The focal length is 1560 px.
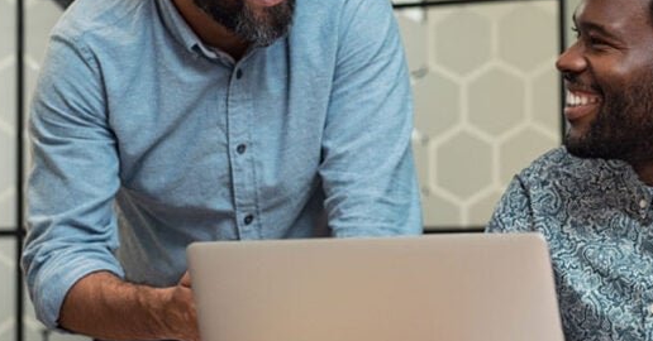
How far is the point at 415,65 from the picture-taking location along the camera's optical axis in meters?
5.19

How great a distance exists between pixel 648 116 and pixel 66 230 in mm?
794

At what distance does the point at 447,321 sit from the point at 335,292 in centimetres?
10

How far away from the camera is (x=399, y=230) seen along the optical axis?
2.12 metres

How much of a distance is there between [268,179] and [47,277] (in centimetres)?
33

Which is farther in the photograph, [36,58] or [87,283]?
[36,58]

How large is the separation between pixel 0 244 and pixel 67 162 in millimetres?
2751

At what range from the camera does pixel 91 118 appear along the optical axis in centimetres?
218

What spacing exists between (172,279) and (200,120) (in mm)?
240

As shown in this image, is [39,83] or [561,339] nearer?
[561,339]

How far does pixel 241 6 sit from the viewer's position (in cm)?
205

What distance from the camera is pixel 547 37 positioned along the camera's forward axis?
4918 mm

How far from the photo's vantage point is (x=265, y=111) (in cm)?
218

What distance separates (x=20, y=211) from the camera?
4.89 meters

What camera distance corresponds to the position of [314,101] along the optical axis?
216 centimetres

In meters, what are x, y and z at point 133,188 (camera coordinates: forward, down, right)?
(2.25, 0.03, -0.28)

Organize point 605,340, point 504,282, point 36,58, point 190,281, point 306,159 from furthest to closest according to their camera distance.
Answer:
point 36,58 > point 306,159 > point 605,340 > point 190,281 > point 504,282

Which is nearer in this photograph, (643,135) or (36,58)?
(643,135)

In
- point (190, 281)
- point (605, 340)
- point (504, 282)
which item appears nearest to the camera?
point (504, 282)

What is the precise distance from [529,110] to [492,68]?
0.19 meters

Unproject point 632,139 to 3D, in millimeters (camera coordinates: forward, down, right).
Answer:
(1853, -37, 367)

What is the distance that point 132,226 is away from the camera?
2340 mm

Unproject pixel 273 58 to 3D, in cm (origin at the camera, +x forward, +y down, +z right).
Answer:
(218, -16, -7)
